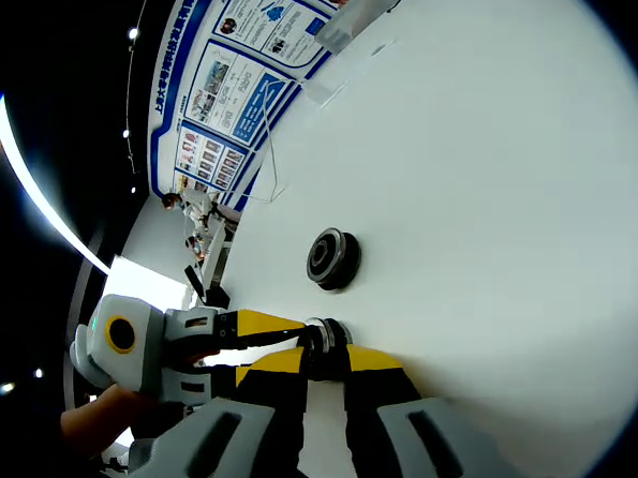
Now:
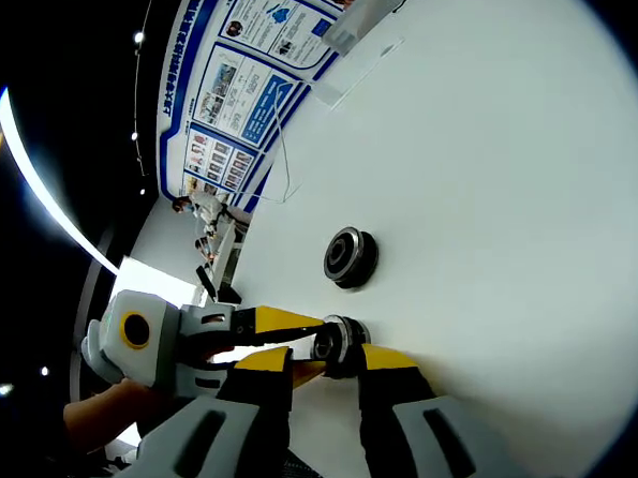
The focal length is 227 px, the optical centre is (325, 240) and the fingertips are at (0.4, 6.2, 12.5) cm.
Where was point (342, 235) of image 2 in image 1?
[324, 236]
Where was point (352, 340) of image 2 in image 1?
[334, 342]
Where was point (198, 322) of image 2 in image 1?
[182, 326]
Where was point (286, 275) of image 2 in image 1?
[272, 277]
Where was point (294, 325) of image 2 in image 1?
[275, 328]
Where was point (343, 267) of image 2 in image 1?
[325, 268]
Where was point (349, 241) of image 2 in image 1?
[331, 242]
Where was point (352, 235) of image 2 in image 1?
[334, 236]
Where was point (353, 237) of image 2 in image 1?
[335, 238]
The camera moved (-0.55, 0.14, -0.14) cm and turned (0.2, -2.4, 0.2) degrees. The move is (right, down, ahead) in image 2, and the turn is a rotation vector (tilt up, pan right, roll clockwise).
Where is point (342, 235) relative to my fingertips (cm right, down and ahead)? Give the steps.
In image 1: (324, 236)
Lens distortion: small
Corrected for the turn = (324, 236) rotated by (-0.2, 2.4, -0.2) degrees = (333, 237)
Shift in x = 333 - 342 = -9 px, too small to triangulate
Depth by eye ≈ 16.6 cm
Right of the camera = (x - centre x) × depth / focal length = (342 - 325) × 16.6 / 227 = 1.2 cm
Down from the camera = (y - centre y) × depth / focal length = (235 - 240) × 16.6 / 227 = -0.4 cm
Offset = (right, down, depth) - fingertips = (1.2, -0.4, 16.6) - (0.4, 6.2, 12.5) = (0.8, -6.6, 4.1) cm
Between the fingers? no
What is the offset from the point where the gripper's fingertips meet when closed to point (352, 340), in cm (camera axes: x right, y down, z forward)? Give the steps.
In image 1: (334, 342)
Lens distortion: small
Corrected for the turn = (334, 342) rotated by (-0.2, 2.4, -0.2) degrees = (344, 343)
Shift in x = 344 - 352 = -8 px, too small to triangulate
Depth by eye ≈ 12.1 cm
Right of the camera ≈ 1.6 cm
Down from the camera ≈ 5.7 cm
Offset = (right, down, depth) - fingertips = (1.6, 5.7, 12.1) - (0.4, 6.2, 12.5) = (1.2, -0.5, -0.4) cm
Between the fingers? yes
